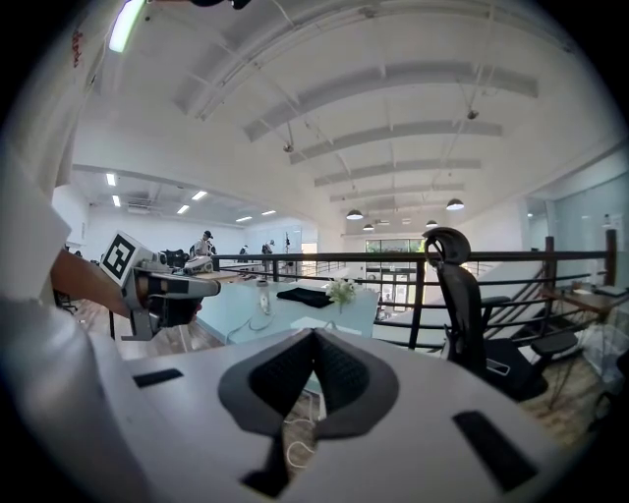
Measure how far the spot at (x=225, y=189) and the dryer at pixel (x=262, y=298) are from each other.
Answer: approx. 2.74 m
Which object lies further away from the lens, the spot at (x=395, y=218) or the dryer at pixel (x=262, y=298)?
Answer: the spot at (x=395, y=218)
For this photo, is the spot at (x=231, y=285) or the spot at (x=238, y=139) closer to the camera?
Answer: the spot at (x=231, y=285)
